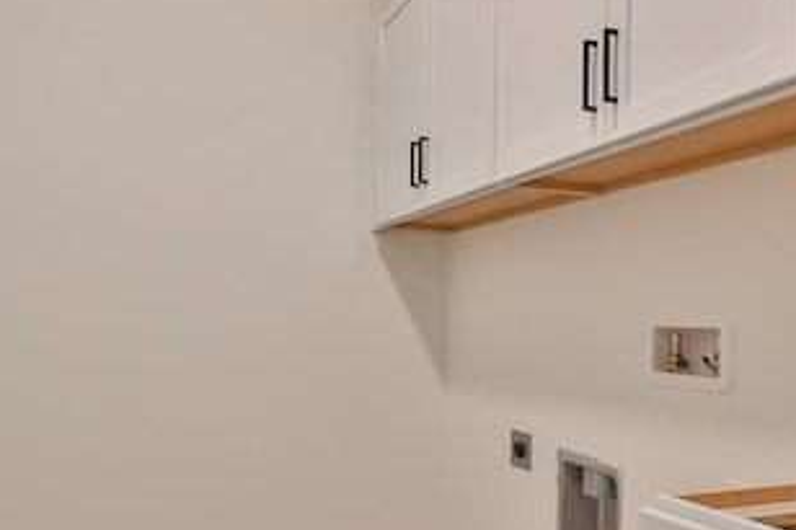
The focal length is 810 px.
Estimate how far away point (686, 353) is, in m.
1.77
